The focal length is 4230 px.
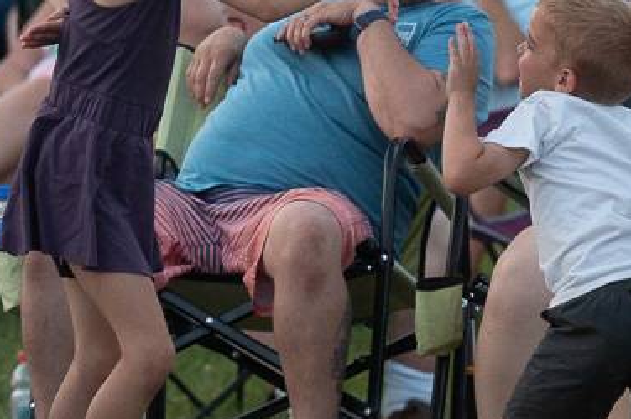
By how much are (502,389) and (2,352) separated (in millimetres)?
4315

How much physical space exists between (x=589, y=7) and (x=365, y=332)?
540 centimetres

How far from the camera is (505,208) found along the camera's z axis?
12794 mm

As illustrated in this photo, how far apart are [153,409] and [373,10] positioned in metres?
1.14

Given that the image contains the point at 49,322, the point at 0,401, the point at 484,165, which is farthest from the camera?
the point at 0,401

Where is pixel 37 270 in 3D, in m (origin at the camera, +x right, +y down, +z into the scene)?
(-0.57, 0.13, 8.72)

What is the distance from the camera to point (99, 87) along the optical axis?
7513 millimetres

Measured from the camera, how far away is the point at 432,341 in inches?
332

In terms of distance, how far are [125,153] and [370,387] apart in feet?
4.72

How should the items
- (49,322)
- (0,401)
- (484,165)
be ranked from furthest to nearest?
(0,401) → (49,322) → (484,165)

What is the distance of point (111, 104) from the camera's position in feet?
24.6

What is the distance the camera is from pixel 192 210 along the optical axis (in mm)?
8995

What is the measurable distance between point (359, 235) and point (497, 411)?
651mm

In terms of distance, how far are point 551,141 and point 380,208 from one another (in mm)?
2186

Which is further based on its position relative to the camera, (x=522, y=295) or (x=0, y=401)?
(x=0, y=401)

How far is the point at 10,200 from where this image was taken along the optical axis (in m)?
7.84

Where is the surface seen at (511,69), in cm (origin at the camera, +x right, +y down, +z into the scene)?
(60, -43, 1300)

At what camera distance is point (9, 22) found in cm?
1581

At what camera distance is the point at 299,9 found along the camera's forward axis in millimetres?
7355

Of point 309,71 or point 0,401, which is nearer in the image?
point 309,71

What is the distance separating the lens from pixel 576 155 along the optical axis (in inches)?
280

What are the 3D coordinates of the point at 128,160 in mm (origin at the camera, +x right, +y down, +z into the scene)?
(-334, -88, 7559)

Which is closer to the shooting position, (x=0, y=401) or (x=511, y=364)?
(x=511, y=364)
